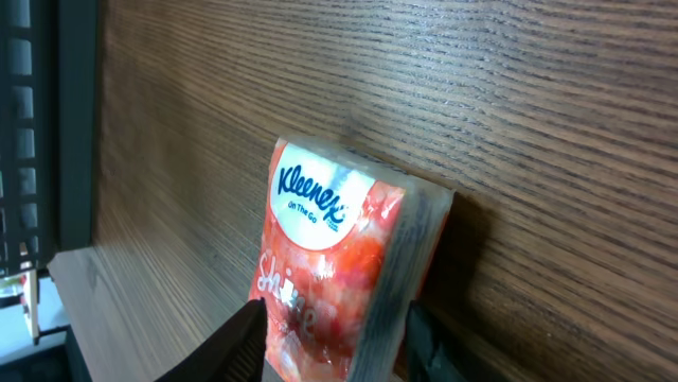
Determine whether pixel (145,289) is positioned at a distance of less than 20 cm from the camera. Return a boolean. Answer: false
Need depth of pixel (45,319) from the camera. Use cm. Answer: about 210.1 cm
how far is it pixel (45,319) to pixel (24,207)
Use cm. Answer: about 246.9 cm
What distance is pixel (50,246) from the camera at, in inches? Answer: about 13.5 in
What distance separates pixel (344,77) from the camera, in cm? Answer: about 12.2 cm
